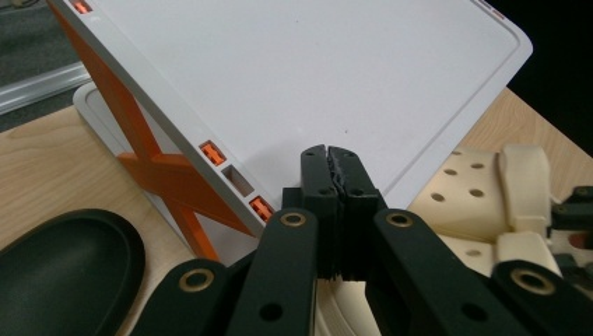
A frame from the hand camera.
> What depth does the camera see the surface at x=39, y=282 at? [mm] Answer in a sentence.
Along the camera's viewing axis, the surface at x=39, y=282 is 190 millimetres out.
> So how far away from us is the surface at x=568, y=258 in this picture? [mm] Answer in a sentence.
The surface at x=568, y=258 appears at a camera distance of 196 millimetres.
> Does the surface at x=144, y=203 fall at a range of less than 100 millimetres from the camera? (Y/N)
N.
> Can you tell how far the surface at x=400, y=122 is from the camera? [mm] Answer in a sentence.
The surface at x=400, y=122 appears at a camera distance of 143 millimetres.
